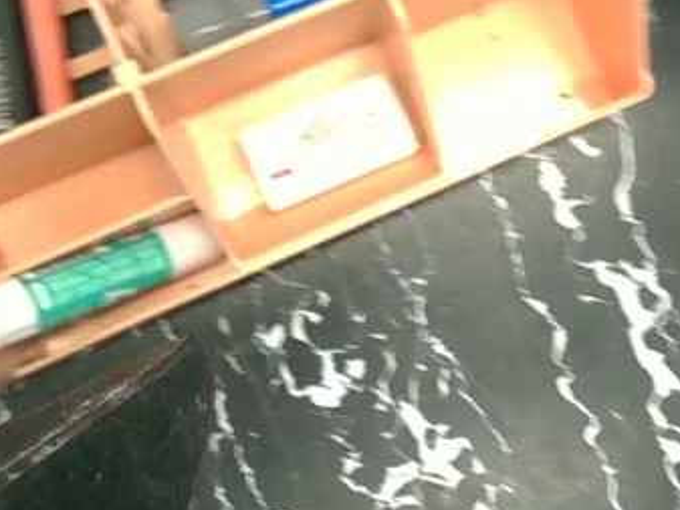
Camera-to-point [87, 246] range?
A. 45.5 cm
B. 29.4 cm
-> B
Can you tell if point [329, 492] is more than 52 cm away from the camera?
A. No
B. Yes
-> A
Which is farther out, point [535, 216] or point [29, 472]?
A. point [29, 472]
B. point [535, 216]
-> B
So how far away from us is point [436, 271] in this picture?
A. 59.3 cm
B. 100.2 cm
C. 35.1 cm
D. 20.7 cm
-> C
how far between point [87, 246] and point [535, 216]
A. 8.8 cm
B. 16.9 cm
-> B
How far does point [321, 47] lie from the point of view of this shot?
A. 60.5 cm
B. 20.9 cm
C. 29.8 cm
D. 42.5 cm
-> C
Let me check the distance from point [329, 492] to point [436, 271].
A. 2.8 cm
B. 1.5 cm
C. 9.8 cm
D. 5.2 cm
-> C
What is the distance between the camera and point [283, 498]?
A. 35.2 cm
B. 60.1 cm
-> A
